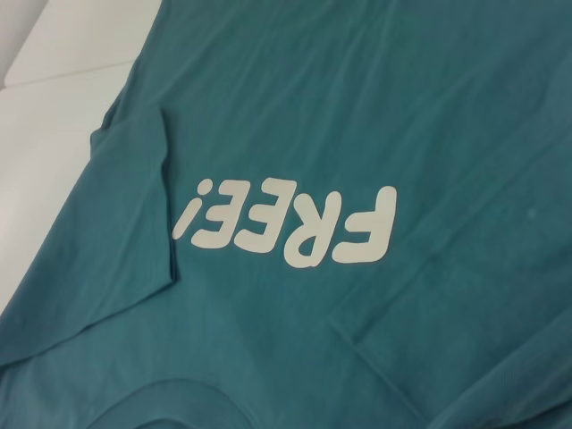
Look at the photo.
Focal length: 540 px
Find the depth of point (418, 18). 363 mm
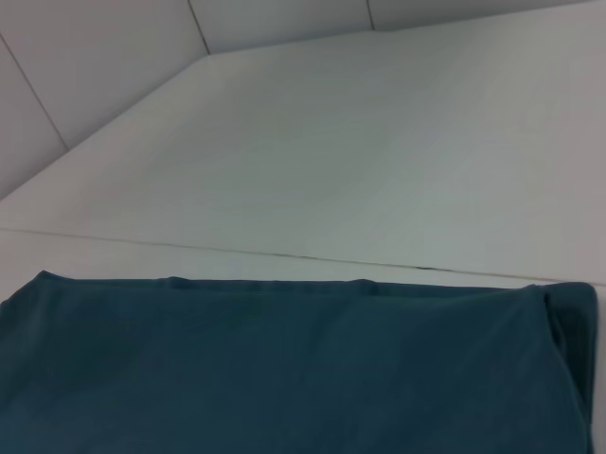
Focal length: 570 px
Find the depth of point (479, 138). 591 mm
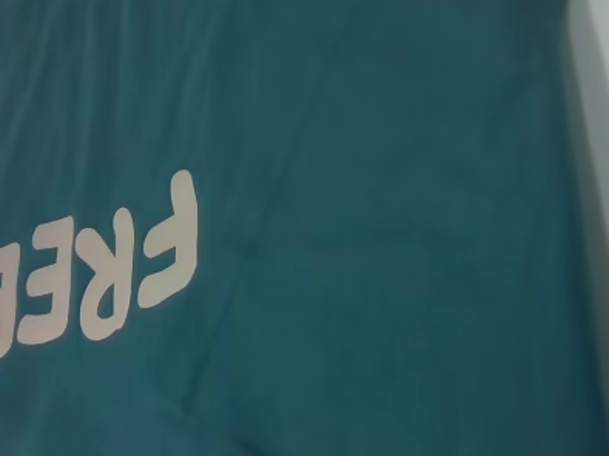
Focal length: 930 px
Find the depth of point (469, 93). 265 mm
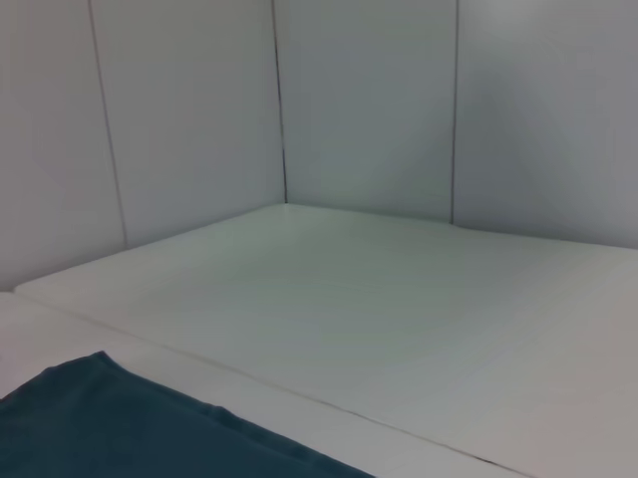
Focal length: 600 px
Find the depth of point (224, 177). 1156 mm
